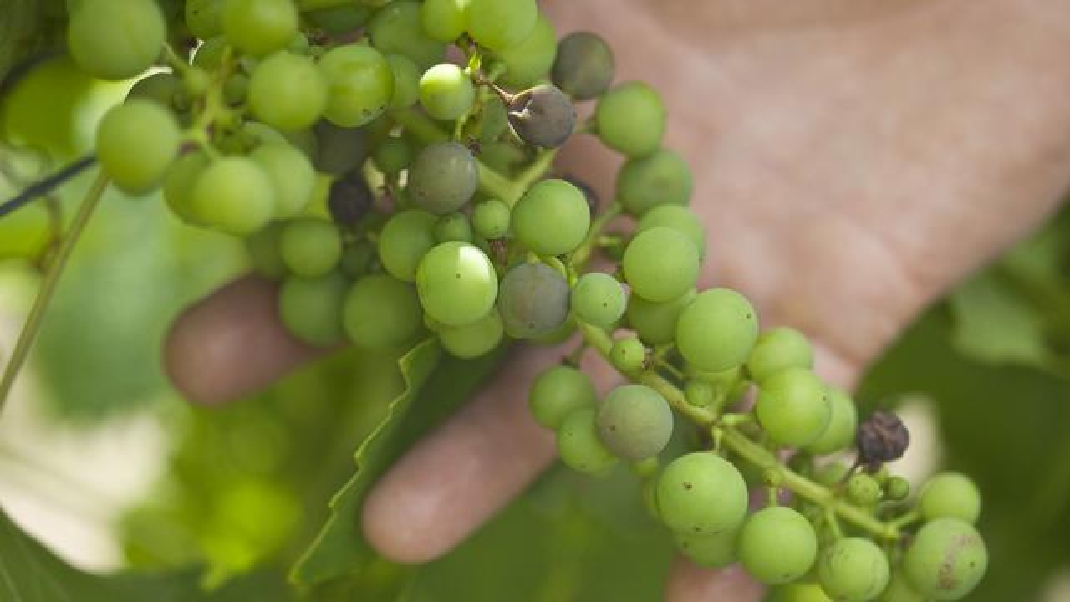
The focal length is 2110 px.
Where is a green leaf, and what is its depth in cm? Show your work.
Position in the image: (385, 448)
Edge pixels: (306, 584), (452, 358)
Apparent size = √((452 - 306)² + (584 - 358)²) = 269 px
Physical size ≈ 4.2 cm
Depth = focal length × physical size / apparent size = 2110 × 4.2 / 269 = 32.9 cm
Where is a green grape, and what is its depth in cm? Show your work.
Position in the image: (701, 495)
Edge pixels: (657, 487), (746, 504)
Apparent size = √((746 - 657)² + (504 - 487)²) = 91 px
Physical size ≈ 1.3 cm
Depth = focal length × physical size / apparent size = 2110 × 1.3 / 91 = 30.1 cm
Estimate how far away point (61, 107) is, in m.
0.38
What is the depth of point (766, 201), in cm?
40.0
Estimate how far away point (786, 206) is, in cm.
40.1
